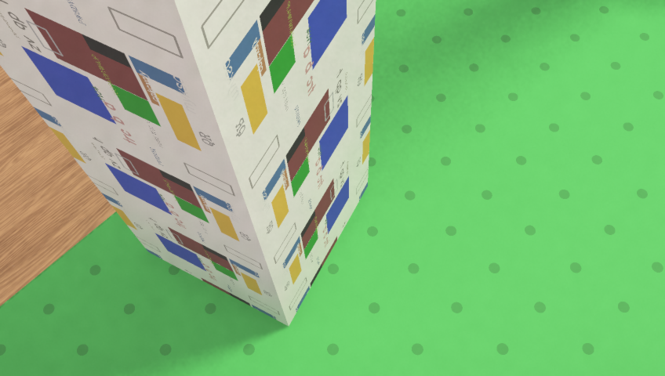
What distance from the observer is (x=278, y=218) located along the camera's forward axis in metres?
0.21

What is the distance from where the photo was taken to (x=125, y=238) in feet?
1.03

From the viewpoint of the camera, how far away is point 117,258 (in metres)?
0.31

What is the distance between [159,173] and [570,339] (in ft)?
0.62

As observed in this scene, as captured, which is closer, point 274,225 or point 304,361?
point 274,225

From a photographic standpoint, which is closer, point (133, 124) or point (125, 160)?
point (133, 124)

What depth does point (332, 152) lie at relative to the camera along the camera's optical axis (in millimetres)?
234

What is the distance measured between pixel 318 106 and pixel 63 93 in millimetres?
68

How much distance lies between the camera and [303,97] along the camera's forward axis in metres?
0.18

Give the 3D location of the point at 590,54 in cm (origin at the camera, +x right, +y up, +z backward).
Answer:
(13.1, 6.8, -35.0)

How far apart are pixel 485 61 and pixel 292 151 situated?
0.616 feet

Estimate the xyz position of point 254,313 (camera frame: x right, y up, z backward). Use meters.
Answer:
(-0.034, -0.055, -0.297)

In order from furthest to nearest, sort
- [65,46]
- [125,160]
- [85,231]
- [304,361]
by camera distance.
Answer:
[85,231] > [304,361] > [125,160] > [65,46]

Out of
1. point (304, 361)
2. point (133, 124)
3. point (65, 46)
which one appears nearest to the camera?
point (65, 46)

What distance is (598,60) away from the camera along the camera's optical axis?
0.35m

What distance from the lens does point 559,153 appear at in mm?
326

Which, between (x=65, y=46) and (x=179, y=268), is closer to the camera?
(x=65, y=46)

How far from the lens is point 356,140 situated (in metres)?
0.26

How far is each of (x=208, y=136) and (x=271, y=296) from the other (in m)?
0.12

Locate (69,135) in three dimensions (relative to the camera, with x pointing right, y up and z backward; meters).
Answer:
(-0.079, 0.016, -0.206)

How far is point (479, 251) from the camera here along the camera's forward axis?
12.07 inches

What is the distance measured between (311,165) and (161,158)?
0.178ft

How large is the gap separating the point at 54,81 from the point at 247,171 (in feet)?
0.17
